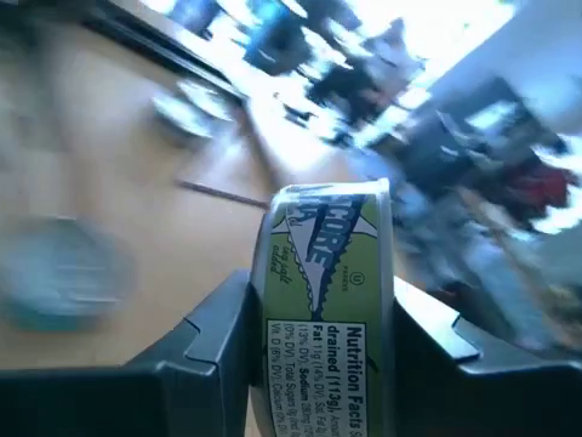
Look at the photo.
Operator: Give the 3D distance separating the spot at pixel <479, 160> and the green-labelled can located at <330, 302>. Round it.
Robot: Approximately 142 in
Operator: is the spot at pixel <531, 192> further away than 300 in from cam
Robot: No
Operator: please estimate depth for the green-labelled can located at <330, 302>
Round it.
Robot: Approximately 3 in
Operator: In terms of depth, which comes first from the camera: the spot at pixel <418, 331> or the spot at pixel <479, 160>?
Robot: The spot at pixel <418, 331>
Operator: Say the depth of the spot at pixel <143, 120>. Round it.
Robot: Approximately 21 in
